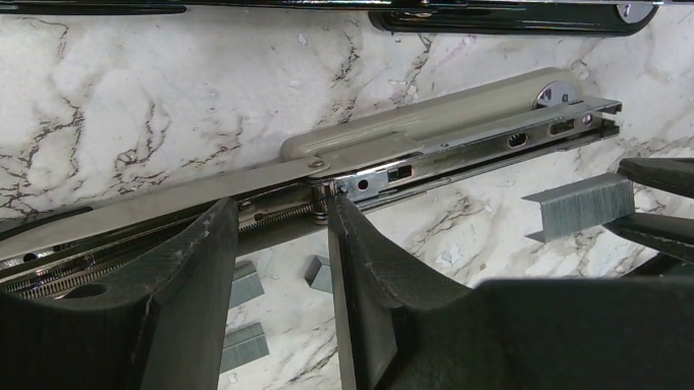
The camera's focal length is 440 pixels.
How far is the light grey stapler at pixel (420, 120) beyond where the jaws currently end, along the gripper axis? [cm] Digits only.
4.4
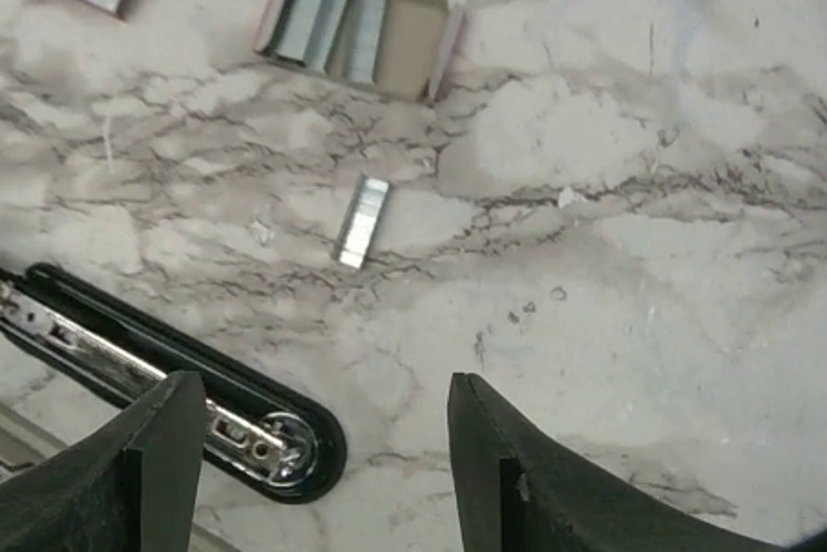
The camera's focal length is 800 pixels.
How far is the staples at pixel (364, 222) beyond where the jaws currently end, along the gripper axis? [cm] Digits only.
14.3
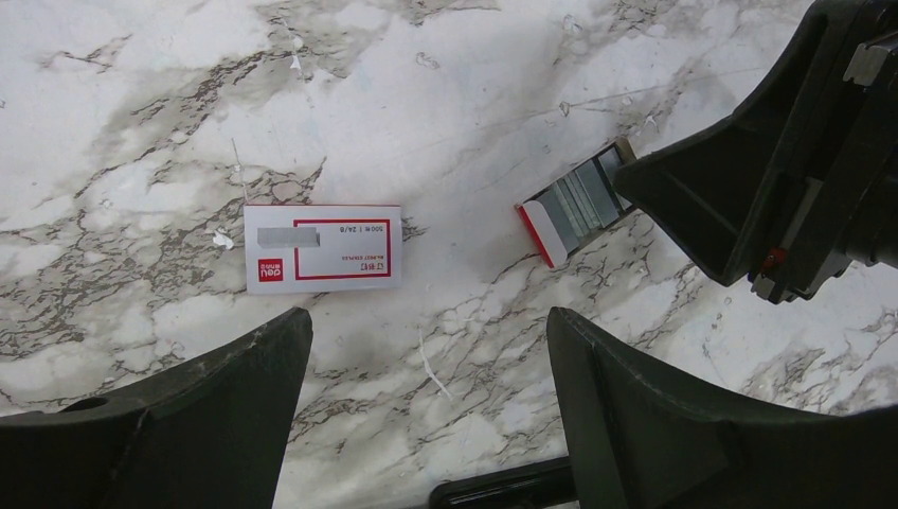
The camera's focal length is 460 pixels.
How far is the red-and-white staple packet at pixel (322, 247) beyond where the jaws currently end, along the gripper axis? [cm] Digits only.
5.5
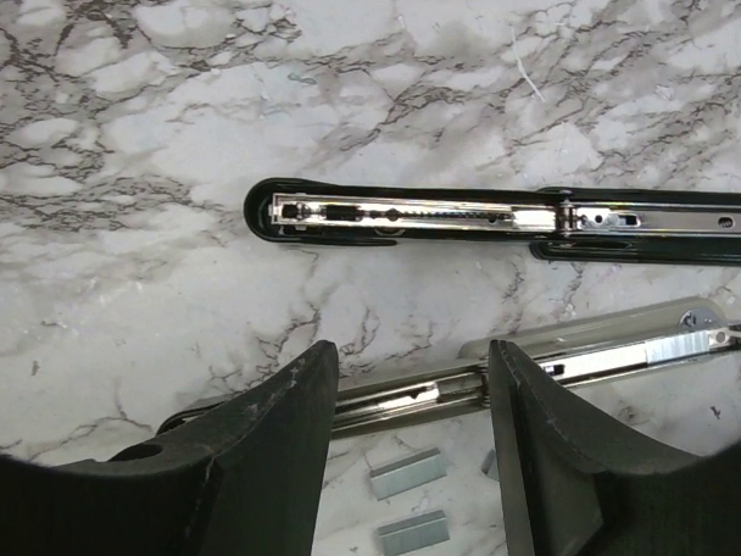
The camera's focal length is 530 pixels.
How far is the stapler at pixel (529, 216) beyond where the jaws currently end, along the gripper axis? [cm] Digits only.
9.9
